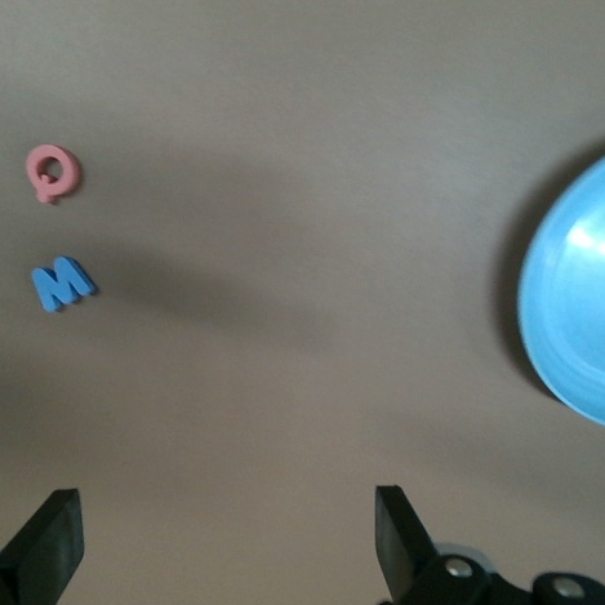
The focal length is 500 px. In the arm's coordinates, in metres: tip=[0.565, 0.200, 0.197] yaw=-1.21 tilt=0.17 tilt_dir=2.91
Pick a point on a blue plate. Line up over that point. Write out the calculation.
Blue plate: at (596, 277)
Spot straight below the gripper: (271, 323)
Error right in the image ~ 0.215 m
Error up in the image ~ 0.034 m
Image right, in the arm's axes = (cos(yaw), sin(yaw)) = (cos(-1.21), sin(-1.21)) = (0.353, -0.936)
Image up, in the arm's axes = (-sin(yaw), cos(yaw)) = (0.936, 0.353)
Move = error right * image right + error up * image up = 0.215 * (0.353, -0.936) + 0.034 * (0.936, 0.353) = (0.108, -0.189) m
Goal = tip + move = (0.565, 0.200) + (0.108, -0.189) = (0.673, 0.011) m
Length of the move = sqrt(0.108**2 + (-0.189)**2) = 0.218 m
Lined up to begin with (within 0.02 m)? 0.218 >= 0.02, so no
